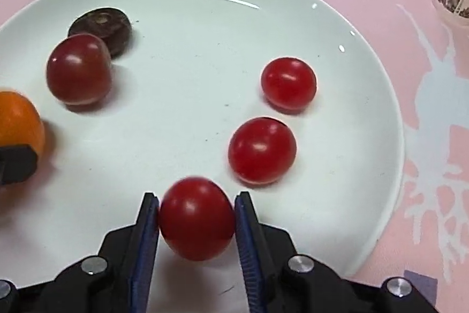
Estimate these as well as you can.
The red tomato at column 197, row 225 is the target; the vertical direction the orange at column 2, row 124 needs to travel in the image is down.
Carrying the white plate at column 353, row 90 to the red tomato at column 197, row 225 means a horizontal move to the left in the frame.
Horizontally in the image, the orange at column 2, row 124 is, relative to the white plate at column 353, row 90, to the left.
